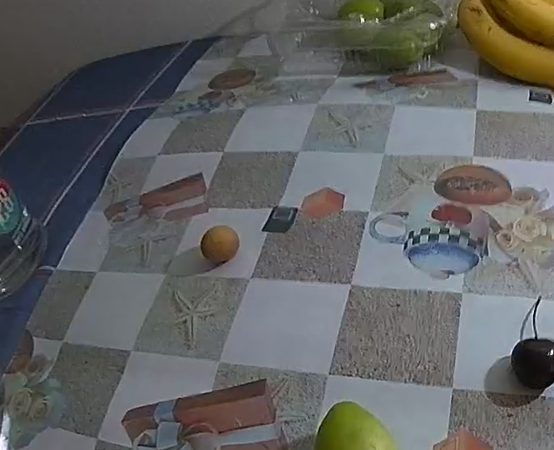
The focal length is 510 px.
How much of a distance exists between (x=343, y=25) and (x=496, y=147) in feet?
0.63

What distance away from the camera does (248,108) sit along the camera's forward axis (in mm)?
472

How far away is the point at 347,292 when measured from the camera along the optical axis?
30.5cm

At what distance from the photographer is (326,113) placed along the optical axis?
0.43 m

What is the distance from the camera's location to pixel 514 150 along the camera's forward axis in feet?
1.15

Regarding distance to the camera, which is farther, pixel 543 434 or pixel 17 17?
pixel 17 17

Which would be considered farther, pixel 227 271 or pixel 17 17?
pixel 17 17

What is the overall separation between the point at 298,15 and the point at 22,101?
1.797ft

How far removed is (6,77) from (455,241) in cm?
82.2

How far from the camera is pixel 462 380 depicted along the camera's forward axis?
0.799ft

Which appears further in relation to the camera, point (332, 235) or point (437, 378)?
point (332, 235)

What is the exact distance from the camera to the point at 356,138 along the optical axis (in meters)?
0.40

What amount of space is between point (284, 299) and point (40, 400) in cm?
18.5

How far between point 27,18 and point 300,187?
0.62 metres

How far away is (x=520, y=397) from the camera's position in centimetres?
22.8

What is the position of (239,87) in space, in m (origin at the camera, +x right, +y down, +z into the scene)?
(-0.042, -0.142, 0.518)

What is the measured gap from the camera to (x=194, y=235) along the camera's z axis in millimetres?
378

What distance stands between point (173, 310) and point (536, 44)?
37.6cm

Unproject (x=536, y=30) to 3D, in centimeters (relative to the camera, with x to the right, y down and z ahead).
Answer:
(21.5, -18.5, 39.1)

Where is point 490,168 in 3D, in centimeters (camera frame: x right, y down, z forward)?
(15.1, -4.5, 34.6)

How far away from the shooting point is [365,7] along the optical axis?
0.52 meters

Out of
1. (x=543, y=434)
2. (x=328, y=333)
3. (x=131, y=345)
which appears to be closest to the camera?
(x=543, y=434)

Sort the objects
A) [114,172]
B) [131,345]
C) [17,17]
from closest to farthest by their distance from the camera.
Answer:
[131,345] < [114,172] < [17,17]
